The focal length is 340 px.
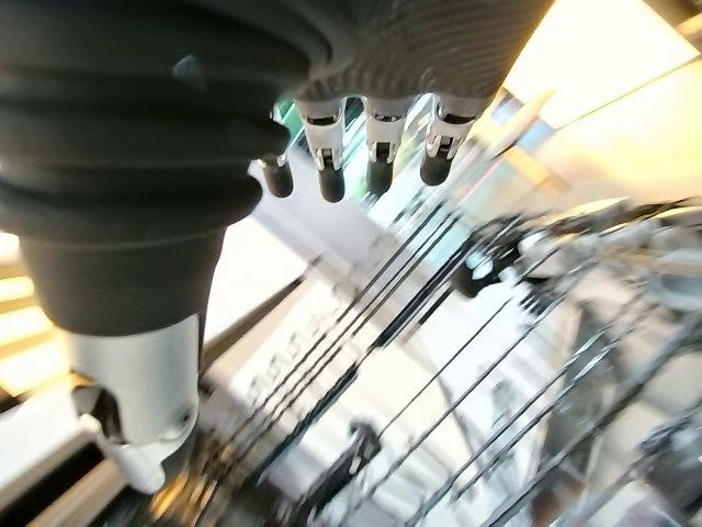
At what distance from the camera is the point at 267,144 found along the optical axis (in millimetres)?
55

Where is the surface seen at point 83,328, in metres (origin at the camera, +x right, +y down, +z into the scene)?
(-0.052, 0.010, 0.073)

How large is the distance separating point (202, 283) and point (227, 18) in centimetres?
5.6

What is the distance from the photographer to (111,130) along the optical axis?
4.4 centimetres

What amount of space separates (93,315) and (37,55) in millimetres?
50

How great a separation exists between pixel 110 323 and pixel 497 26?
92 millimetres

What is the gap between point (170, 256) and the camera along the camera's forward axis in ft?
0.222

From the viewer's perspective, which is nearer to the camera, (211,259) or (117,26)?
(117,26)

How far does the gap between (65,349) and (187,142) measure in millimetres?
60

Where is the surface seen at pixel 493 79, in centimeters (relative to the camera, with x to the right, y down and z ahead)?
(3.2, -4.0, 7.0)

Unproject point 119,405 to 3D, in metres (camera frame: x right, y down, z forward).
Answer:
(-0.059, 0.035, 0.095)

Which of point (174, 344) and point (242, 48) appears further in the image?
point (174, 344)

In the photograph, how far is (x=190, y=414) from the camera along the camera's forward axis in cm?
11.6

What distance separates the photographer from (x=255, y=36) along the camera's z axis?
42mm

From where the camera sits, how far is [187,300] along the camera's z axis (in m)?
0.081

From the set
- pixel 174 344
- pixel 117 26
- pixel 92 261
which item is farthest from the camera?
pixel 174 344

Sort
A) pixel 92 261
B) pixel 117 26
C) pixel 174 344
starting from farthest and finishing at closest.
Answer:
pixel 174 344, pixel 92 261, pixel 117 26

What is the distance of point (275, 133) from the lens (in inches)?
2.21

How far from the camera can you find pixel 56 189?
4.8 centimetres

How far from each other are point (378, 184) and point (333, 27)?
10.2 cm

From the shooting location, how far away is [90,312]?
0.070m
